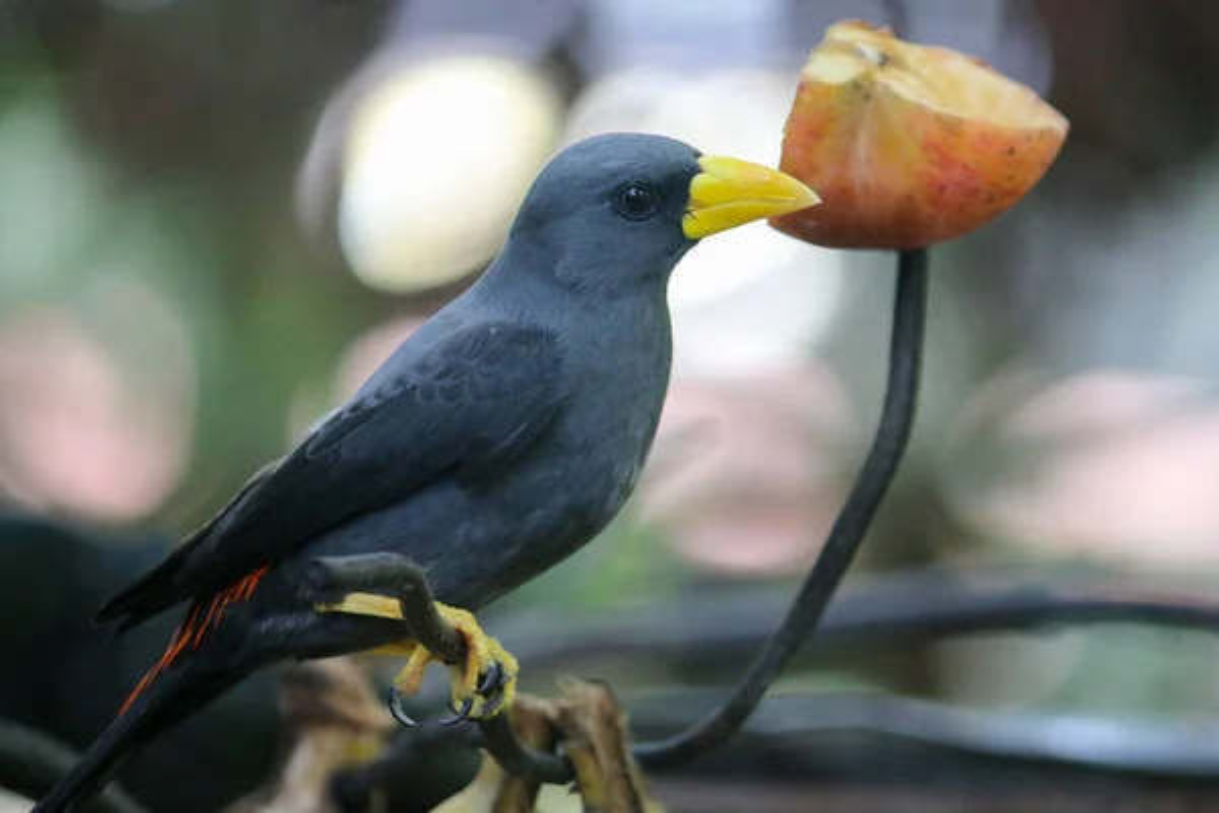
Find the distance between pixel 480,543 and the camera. 501 millimetres
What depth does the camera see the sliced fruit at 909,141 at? 496 millimetres
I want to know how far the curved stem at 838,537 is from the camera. 522 millimetres
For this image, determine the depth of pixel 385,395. 510 millimetres
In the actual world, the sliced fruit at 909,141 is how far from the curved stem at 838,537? 92 millimetres
